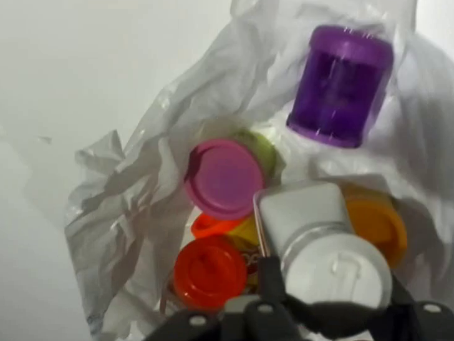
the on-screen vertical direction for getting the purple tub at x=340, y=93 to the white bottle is down
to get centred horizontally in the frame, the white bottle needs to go left.
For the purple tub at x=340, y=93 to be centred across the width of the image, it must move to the left.
